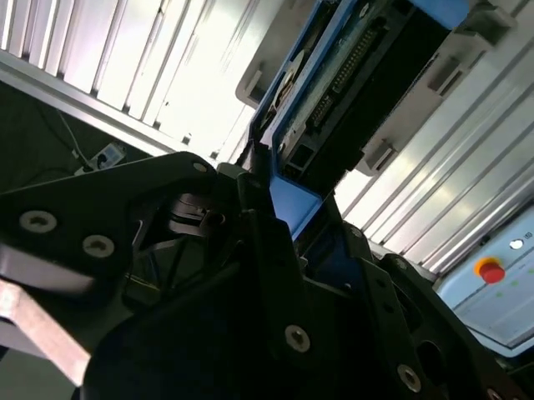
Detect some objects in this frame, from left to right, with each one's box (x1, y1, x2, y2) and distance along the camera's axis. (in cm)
white electrical connector: [74, 142, 126, 176]; 130.6 cm
light blue control panel: [437, 208, 534, 358]; 52.4 cm

